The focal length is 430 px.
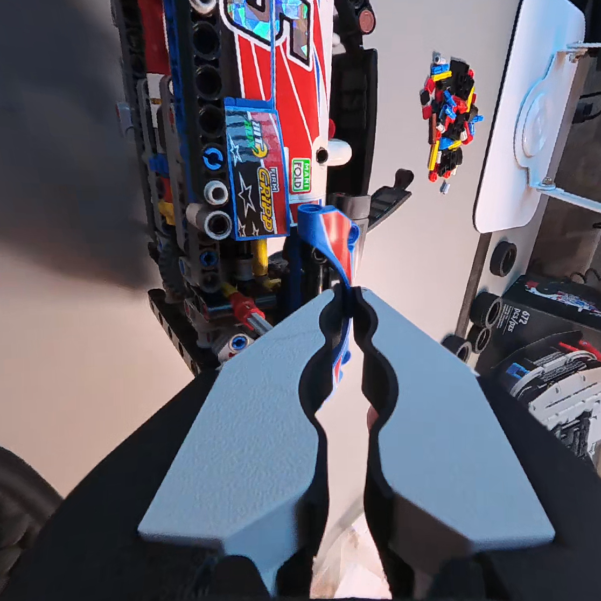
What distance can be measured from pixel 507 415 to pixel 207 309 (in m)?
0.10

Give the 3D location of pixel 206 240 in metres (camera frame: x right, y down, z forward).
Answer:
(-0.028, -0.018, 0.139)

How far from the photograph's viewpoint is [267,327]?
13.8 cm

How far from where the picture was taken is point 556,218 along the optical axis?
253.7 cm

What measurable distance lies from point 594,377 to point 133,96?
1.774ft

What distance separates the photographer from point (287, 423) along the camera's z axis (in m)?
0.08

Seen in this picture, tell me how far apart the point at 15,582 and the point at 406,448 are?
0.06 metres

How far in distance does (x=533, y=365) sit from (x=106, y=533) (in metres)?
0.58

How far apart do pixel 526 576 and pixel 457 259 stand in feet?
1.42

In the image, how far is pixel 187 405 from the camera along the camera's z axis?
89 millimetres

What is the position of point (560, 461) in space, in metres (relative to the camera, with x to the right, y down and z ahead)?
(0.045, 0.028, 0.068)

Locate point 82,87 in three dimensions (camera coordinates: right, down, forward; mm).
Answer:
(-88, -86, 198)

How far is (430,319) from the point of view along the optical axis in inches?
18.05

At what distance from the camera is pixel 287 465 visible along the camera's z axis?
0.07 metres

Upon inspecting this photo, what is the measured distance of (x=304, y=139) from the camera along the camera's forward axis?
132 millimetres

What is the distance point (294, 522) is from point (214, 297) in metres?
0.09

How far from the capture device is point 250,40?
4.62 inches

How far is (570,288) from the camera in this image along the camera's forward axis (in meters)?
0.55
